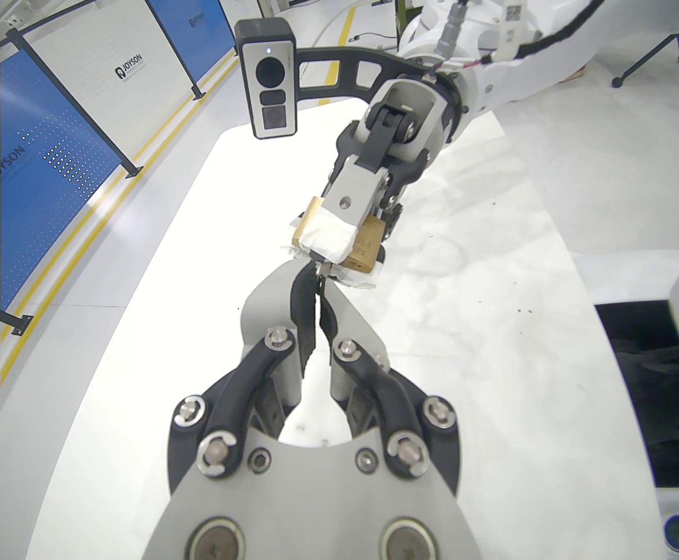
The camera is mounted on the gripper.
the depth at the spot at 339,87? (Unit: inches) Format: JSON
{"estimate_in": 7.4}
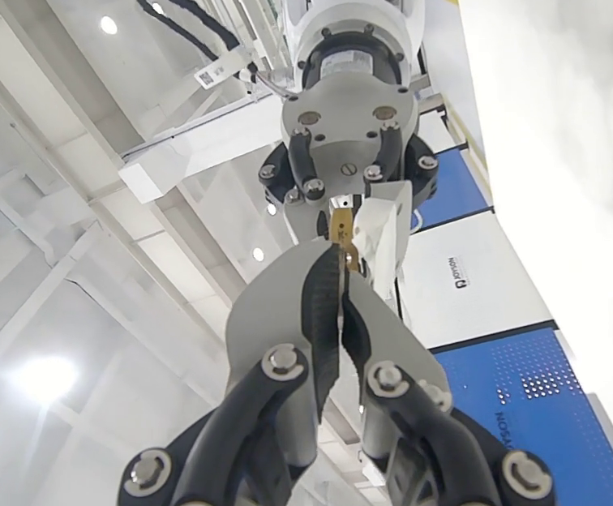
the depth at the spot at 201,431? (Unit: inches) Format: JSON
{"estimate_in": 3.0}
